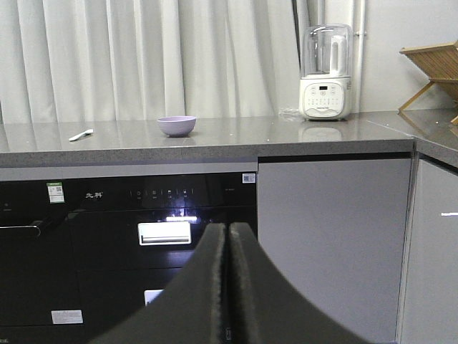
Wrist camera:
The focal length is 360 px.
Range to the bowl seen at (175, 125)? (Unit: centimeters) Use a full sentence. Along the camera's viewing axis, the bowl seen at (175, 125) is 115 cm out.
How long is the white blender seen at (325, 99) physically? (Unit: centimeters) Use a full sentence. The estimated length of the white blender seen at (325, 99) is 37 cm.
